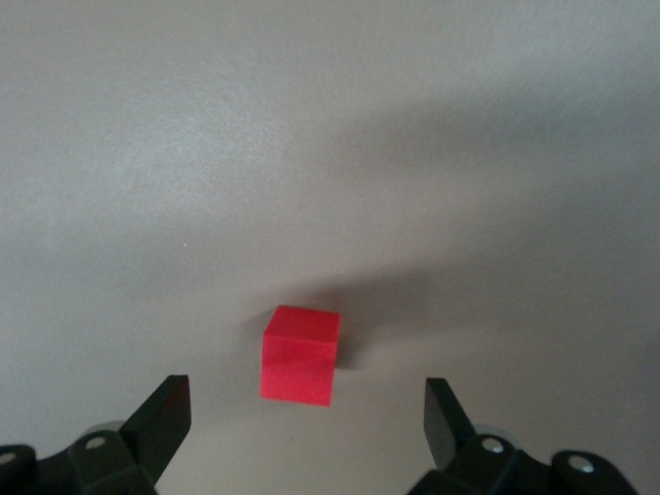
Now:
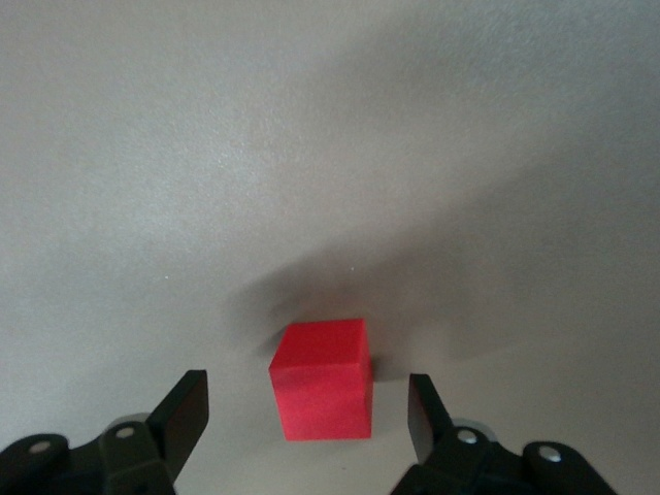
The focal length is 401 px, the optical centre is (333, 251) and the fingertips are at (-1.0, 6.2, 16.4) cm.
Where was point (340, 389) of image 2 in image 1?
[316, 362]
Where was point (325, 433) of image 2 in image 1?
[296, 396]
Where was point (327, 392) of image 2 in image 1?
[305, 363]
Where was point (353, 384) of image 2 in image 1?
[327, 359]
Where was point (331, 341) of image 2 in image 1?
[313, 325]
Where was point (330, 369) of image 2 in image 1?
[310, 345]
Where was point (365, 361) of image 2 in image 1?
[337, 343]
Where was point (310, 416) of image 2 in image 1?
[286, 380]
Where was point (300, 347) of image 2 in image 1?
[287, 324]
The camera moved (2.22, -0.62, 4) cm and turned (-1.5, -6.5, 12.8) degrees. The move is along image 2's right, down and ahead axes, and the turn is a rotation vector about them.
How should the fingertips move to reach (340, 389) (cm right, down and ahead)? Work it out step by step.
Same point in image 1: (316, 362)
Lens distortion: small
Without the rotation = (316, 362) rotated by (1.5, 6.5, -12.8) degrees = (385, 347)
Disparity in x = 385 - 340 = 45 px
Pixels from centre = 385 - 333 = 52 px
Depth = (focal length * move right - pixels from centre * move ahead) / disparity = (401 * 2.22 - 52 * 4) / 45 = (890.22 - 208) / 45 = 682.22 / 45 = 15.2 cm
Right of the camera = (x - centre x) * depth / focal length = (340 - 333) * 15.2 / 401 = 0.3 cm
Down from the camera = (y - centre y) * depth / focal length = (389 - 251) * 15.2 / 401 = 5.2 cm
Offset = (right, down, depth) - fingertips = (0.3, 5.2, 15.2) - (-1.0, 6.2, 16.4) = (1.3, -1.0, -1.2) cm
Between the fingers? maybe
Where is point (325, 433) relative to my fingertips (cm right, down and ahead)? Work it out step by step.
Same point in image 1: (296, 396)
Lens distortion: small
Without the rotation = (296, 396) rotated by (1.5, 6.5, -12.8) degrees = (373, 384)
Disparity in y = 384 - 433 = -49 px
Pixels from centre = 384 - 251 = 133 px
Depth = (focal length * move down - pixels from centre * move ahead) / disparity = (401 * (-0.62) - 133 * 4) / (-49) = (-248.62 - 532) / (-49) = -780.62 / (-49) = 15.9 cm
Right of the camera = (x - centre x) * depth / focal length = (325 - 333) * 15.9 / 401 = -0.3 cm
Down from the camera = (y - centre y) * depth / focal length = (433 - 251) * 15.9 / 401 = 7.2 cm
Offset = (right, down, depth) - fingertips = (-0.3, 7.2, 15.9) - (-1.0, 6.2, 16.4) = (0.7, 1.0, -0.5) cm
Between the fingers? yes
